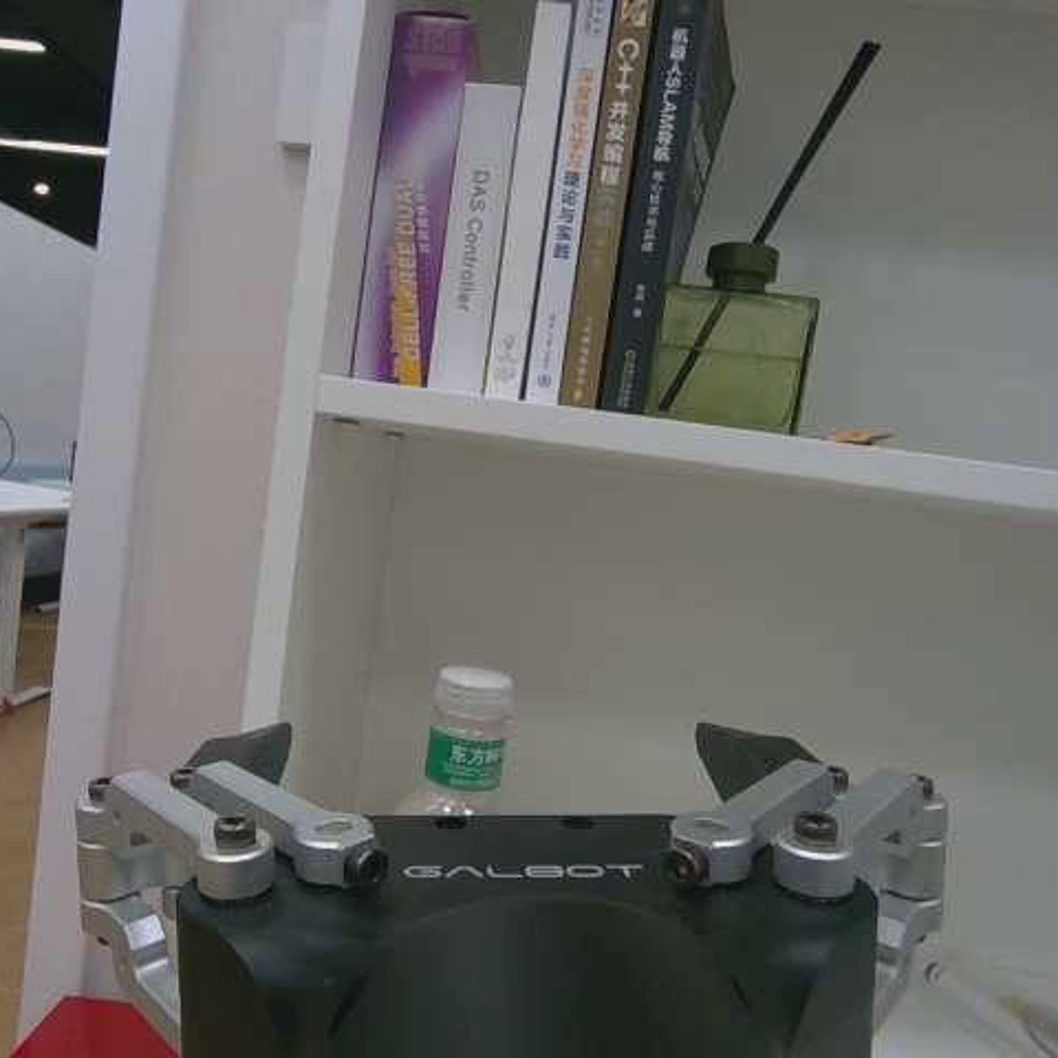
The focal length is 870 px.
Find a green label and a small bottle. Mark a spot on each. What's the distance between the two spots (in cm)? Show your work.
Green label: pixel (459, 761), depth ≈ 44.0 cm
Small bottle: pixel (474, 699), depth ≈ 44.1 cm
Gap across the image ≈ 3.2 cm
Depth gap = 44.1 − 44.0 = 0.1 cm
Distance = √(gap across the image² + depth gap²) = √(3.2² + 0.1²) = 3.2 cm
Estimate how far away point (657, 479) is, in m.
0.63
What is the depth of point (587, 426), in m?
0.41
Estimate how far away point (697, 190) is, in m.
0.58
